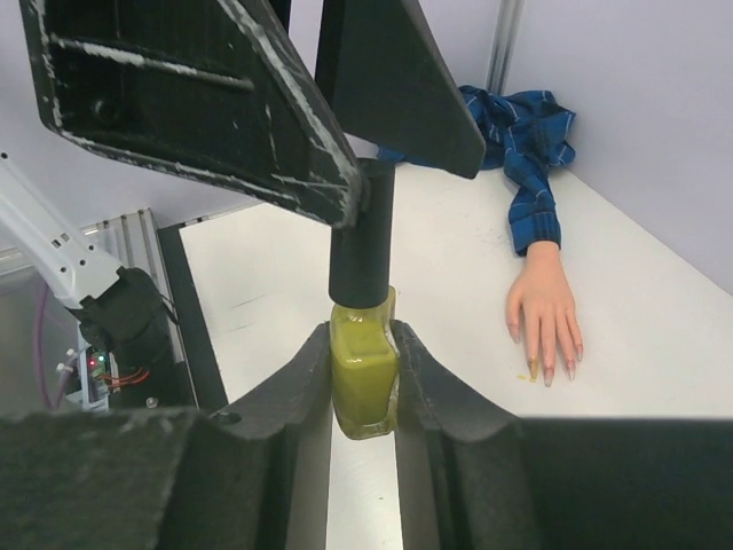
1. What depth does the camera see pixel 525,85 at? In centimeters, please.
The depth is 86.3 cm.
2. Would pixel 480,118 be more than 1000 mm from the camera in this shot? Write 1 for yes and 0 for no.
0
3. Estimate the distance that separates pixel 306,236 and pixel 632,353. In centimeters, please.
Around 50.6 cm.
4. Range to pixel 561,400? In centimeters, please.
54.4 cm or so.
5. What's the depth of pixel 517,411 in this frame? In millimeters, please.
Roughly 536 mm.
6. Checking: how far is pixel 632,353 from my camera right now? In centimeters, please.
The camera is 58.4 cm from pixel 632,353.
